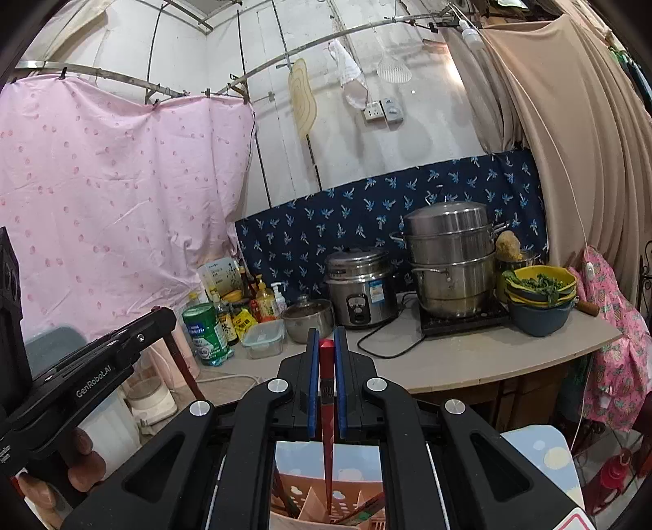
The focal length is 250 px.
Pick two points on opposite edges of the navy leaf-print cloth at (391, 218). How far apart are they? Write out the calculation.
Actual size ≈ 50.0 cm
Edge pixels: (381, 175), (408, 290)
Size in the image = √((408 - 381)² + (290 - 175)²) = 118 px
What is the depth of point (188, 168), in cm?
90.9
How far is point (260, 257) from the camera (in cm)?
125.5
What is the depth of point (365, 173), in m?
1.10
